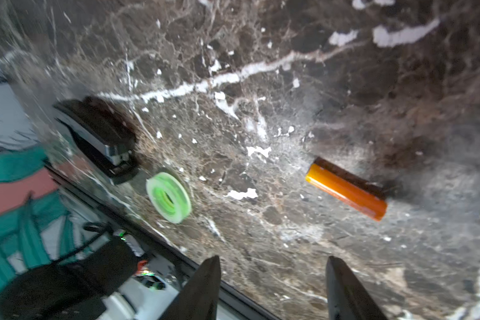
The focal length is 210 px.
**With a dark bar growing down from the image's top, would the green tape roll stay uncovered longer than the black stapler?**
yes

**Is the sign of range_to(the green tape roll) minus range_to(the orange battery at pixel (321, 177)) negative or positive?**
positive

**Knock the orange battery at pixel (321, 177) into the black stapler: which way does the black stapler go on camera, right or left?**
left

**Does the left half of the photo contain less or more of the black stapler than the right half?**
more

**If the arm must stay on the far side of the orange battery at pixel (321, 177) from the green tape roll, which side of the orange battery at pixel (321, 177) should it be on, left or right?**
right

**If you moved straight from the lens to each object at the same pace, which trip, to the orange battery at pixel (321, 177) or the green tape roll, would be quicker?**
the orange battery

